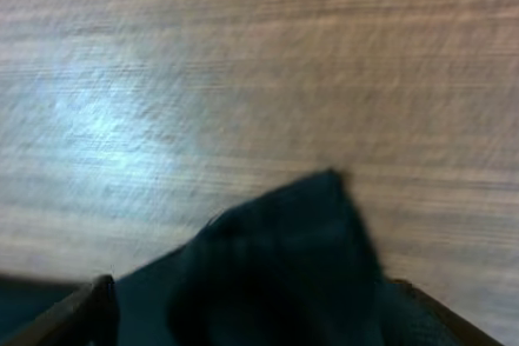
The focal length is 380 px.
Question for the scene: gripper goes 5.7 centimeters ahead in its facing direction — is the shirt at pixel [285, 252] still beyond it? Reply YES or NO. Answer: NO
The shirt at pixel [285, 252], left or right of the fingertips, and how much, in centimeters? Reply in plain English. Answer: 0.9 centimeters to the right or so.
